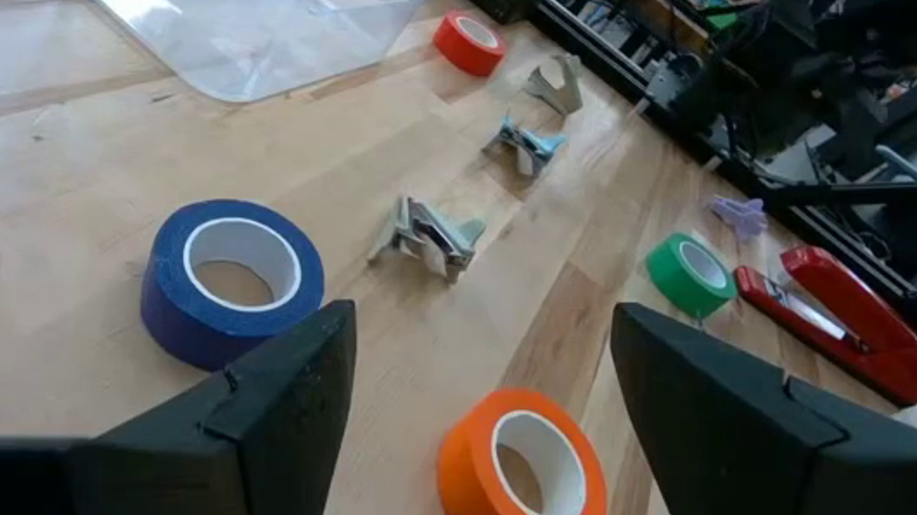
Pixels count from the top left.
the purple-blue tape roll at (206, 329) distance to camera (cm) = 18
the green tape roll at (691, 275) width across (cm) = 6
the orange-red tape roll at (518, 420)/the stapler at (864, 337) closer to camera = orange-red tape roll
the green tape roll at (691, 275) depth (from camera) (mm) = 391
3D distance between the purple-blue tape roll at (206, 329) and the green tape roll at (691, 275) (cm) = 33
